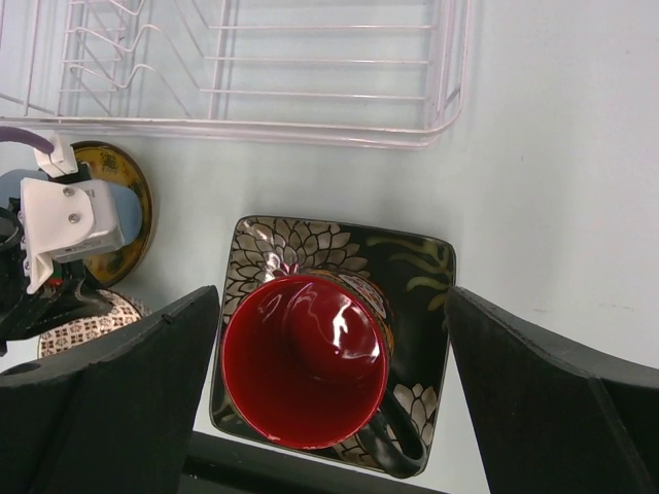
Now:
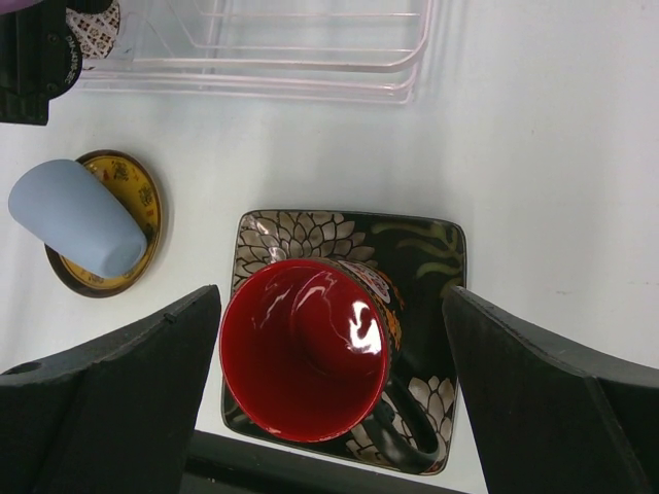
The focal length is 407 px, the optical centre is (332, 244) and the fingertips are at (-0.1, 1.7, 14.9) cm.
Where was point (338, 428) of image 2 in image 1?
[336, 436]
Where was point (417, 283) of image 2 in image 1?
[407, 295]
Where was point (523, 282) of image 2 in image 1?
[505, 299]
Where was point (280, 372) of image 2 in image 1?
[275, 377]
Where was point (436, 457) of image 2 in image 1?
[421, 463]
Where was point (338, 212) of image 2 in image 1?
[335, 223]
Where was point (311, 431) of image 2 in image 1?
[308, 438]
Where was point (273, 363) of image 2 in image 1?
[269, 368]
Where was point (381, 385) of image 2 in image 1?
[381, 394]
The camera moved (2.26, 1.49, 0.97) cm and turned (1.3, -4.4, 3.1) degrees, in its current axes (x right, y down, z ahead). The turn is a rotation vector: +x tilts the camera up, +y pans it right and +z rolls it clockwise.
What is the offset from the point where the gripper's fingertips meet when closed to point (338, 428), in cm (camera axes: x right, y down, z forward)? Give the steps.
Match in image 1: (336, 436)
Lens distortion: small
With the camera's turn undone = (336, 436) rotated by (-1.3, 4.4, -3.1) degrees = (378, 447)
Parallax in x = 378 - 338 = 40 px
Pixels from centre = 378 - 332 = 46 px
Depth = (focal length · move right - pixels from centre · move ahead) / parallax = (407 · 2.26 - 46 · 0.97) / 40 = (919.82 - 44.62) / 40 = 875.2 / 40 = 21.9 cm
Right of the camera = (x - centre x) · depth / focal length = (338 - 332) · 21.9 / 407 = 0.3 cm
Down from the camera = (y - centre y) · depth / focal length = (428 - 244) · 21.9 / 407 = 9.9 cm
From the fingertips = (right, down, depth) - fingertips = (0.3, 9.9, 21.9) - (-0.1, 1.7, 14.9) = (0.4, 8.2, 7.0) cm
Would the fingertips close on that exact spot? no
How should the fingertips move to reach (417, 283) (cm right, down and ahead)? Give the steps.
Match in image 1: (407, 295)
Lens distortion: small
With the camera's turn undone = (407, 295) rotated by (-1.3, 4.4, -3.1) degrees = (443, 300)
Parallax in x = 443 - 417 = 26 px
Pixels from centre = 443 - 332 = 111 px
Depth = (focal length · move right - pixels from centre · move ahead) / parallax = (407 · 2.26 - 111 · 0.97) / 26 = (919.82 - 107.67) / 26 = 812.15 / 26 = 31.2 cm
Right of the camera = (x - centre x) · depth / focal length = (417 - 332) · 31.2 / 407 = 6.5 cm
Down from the camera = (y - centre y) · depth / focal length = (283 - 244) · 31.2 / 407 = 3.0 cm
From the fingertips = (right, down, depth) - fingertips = (6.5, 3.0, 31.2) - (-0.1, 1.7, 14.9) = (6.6, 1.3, 16.3) cm
Would the fingertips close on that exact spot? no
